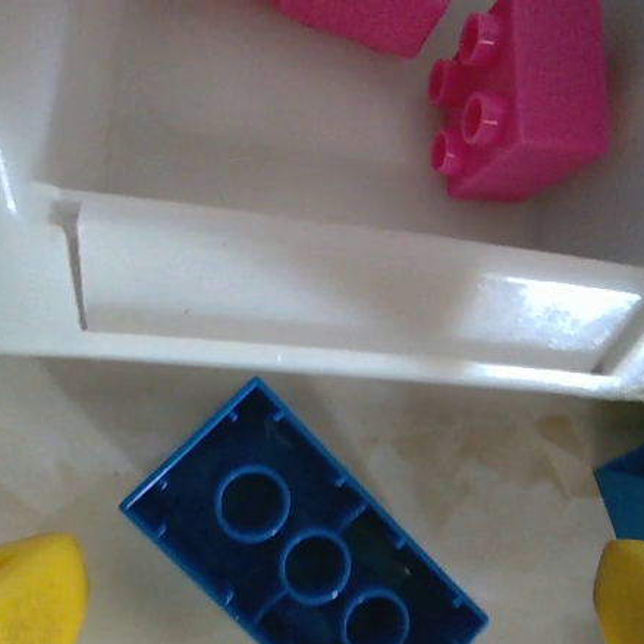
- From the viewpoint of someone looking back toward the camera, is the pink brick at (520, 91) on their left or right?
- left
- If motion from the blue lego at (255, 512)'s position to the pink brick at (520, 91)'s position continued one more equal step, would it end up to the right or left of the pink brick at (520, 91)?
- right
